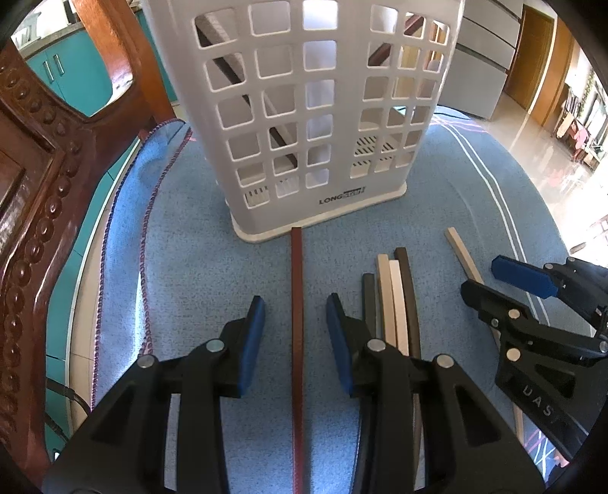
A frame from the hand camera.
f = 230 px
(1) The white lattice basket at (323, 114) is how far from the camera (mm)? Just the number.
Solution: 87
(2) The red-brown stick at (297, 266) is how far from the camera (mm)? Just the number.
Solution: 136
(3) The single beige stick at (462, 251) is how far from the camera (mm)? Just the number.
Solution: 129
